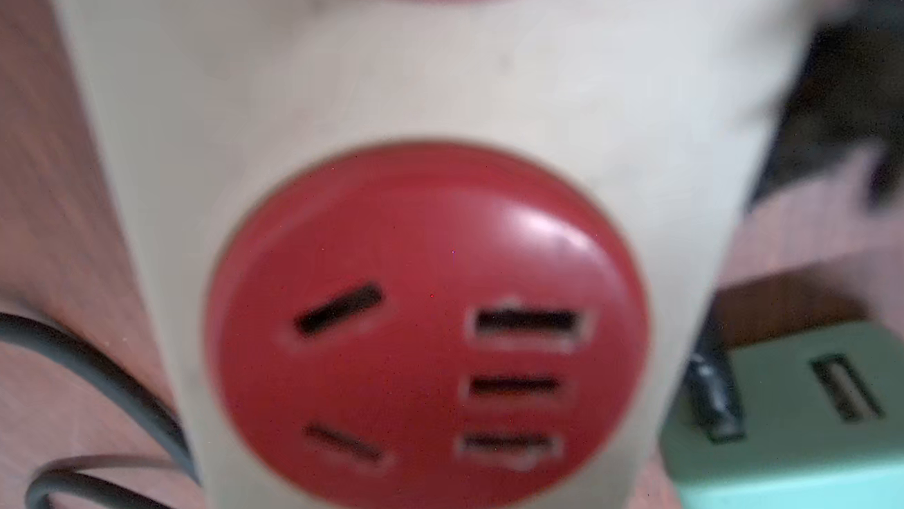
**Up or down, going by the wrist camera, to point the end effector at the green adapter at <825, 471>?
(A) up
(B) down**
A

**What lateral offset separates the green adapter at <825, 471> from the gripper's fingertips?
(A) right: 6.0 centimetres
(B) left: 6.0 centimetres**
A

